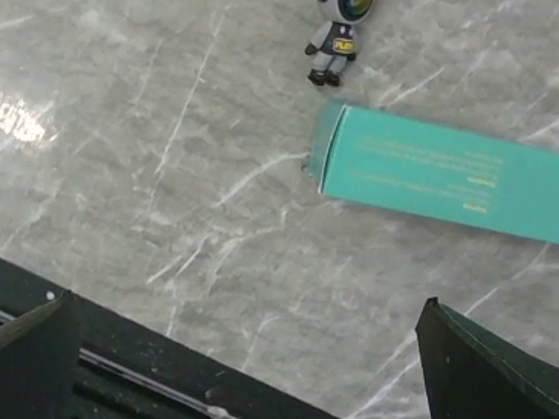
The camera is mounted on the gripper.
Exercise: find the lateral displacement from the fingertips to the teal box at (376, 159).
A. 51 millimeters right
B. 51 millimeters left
A. 51 millimeters right

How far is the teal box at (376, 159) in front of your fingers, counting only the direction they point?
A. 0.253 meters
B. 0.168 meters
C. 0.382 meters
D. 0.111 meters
D. 0.111 meters

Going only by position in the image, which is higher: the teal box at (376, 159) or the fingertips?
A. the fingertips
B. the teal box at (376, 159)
B. the teal box at (376, 159)

